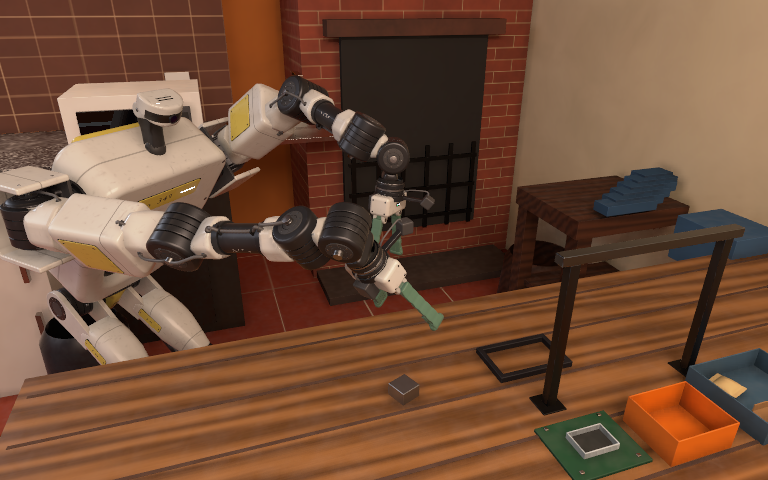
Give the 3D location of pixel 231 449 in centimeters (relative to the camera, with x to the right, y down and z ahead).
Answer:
(-27.6, 37.9, 95.2)

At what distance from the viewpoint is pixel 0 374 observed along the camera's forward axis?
223.4cm

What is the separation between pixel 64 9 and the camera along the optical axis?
2.520 metres

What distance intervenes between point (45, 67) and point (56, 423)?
2.240 m

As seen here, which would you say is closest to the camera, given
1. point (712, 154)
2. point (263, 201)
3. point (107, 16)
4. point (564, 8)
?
point (712, 154)

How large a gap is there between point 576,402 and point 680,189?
1.536 meters

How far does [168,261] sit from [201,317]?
1823 millimetres

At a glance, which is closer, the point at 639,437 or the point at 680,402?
the point at 639,437

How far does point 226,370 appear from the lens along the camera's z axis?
1153mm

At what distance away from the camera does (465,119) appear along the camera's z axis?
309.8cm

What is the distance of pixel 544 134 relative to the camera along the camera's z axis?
306.2cm

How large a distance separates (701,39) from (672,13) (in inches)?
7.47

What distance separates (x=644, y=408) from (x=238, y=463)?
77.4cm

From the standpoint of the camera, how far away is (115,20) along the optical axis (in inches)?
102.51

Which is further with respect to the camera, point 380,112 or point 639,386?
point 380,112

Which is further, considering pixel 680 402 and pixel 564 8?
pixel 564 8

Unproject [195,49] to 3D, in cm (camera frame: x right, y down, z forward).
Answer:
(-99.2, -100.3, 276.8)

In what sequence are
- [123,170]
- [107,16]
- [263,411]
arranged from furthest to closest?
[107,16] → [123,170] → [263,411]

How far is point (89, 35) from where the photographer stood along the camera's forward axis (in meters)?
2.594

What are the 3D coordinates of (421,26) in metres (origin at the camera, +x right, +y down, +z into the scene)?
(0.196, -1.117, 2.752)

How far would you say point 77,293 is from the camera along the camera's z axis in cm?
138.1

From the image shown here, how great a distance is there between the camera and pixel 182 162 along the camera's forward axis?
1315 millimetres

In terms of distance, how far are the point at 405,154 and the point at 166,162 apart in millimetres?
597
